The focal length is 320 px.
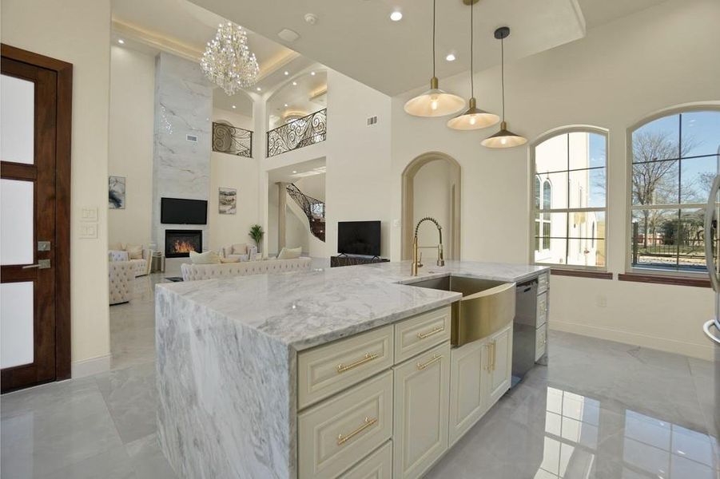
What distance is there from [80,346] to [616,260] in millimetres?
5723

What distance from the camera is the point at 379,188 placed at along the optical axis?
757 cm

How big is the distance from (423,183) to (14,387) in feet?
21.6

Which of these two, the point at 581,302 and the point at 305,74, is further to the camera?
the point at 305,74

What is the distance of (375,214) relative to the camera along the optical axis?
25.2ft

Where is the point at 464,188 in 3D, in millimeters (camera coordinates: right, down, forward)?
(1702, -838, 5176)

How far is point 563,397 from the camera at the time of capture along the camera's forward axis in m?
2.50

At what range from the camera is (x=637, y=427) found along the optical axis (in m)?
2.13

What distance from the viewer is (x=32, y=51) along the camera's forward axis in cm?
252

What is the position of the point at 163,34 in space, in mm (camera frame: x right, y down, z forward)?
(-5539, -5775, 8969)

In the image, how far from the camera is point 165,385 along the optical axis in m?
1.79

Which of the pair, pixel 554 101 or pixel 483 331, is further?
pixel 554 101

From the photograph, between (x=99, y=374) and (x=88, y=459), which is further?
(x=99, y=374)

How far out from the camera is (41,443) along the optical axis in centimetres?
190

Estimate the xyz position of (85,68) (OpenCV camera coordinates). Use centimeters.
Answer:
(-239, -149, 276)

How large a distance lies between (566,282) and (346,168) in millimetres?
5681

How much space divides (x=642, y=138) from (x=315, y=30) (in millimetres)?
4032

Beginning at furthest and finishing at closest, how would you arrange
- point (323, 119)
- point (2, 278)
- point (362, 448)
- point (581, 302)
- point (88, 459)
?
point (323, 119) > point (581, 302) > point (2, 278) > point (88, 459) > point (362, 448)

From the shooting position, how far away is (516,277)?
2.51m

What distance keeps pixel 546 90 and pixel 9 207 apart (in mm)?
5867

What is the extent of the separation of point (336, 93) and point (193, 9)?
4.02 meters

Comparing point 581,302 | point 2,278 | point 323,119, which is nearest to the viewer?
point 2,278

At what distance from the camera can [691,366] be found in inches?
123
